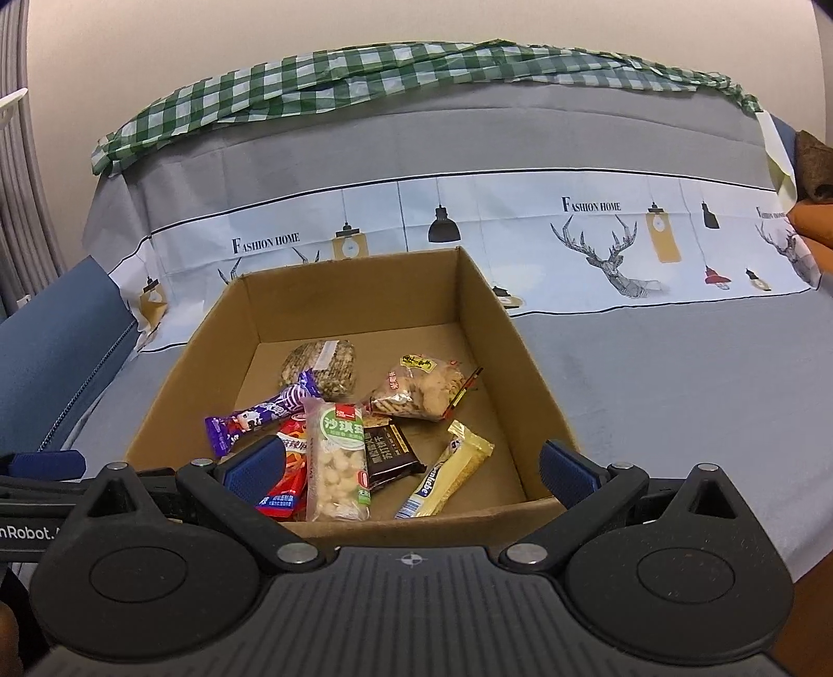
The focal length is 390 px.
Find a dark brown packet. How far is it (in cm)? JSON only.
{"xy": [391, 456], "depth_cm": 30.5}
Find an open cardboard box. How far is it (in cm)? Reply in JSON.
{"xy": [515, 365], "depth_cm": 29.2}
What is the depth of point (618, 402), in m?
0.39
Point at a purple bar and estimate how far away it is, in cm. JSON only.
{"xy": [261, 417], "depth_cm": 33.8}
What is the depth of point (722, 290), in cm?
57.7
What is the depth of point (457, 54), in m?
0.57
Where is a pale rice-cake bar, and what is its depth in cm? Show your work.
Pixel: (339, 464)
Opposite edges: (308, 461), (366, 460)
Apparent span = √((366 - 308)² + (461 - 460)²) = 58 px
Actual span ≈ 4.3 cm
Distance = focal length × actual span / apparent span = 390 × 4.3 / 58 = 28.9 cm
